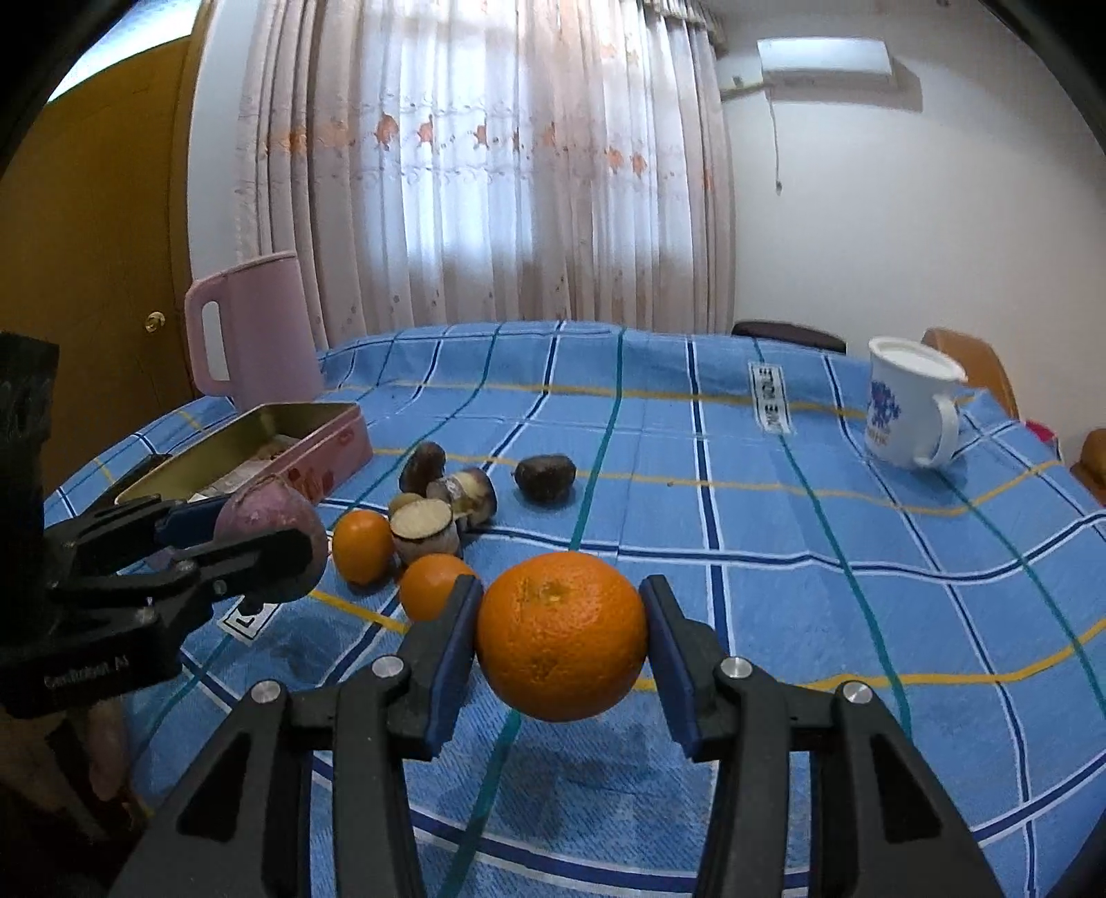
The kiwi at (x=543, y=478) measures 0.036 m across.
Along the camera's viewing axis, the pink jug is 0.406 m out.
From the viewpoint of this photo, the kiwi at (x=543, y=478) is 0.259 m away.
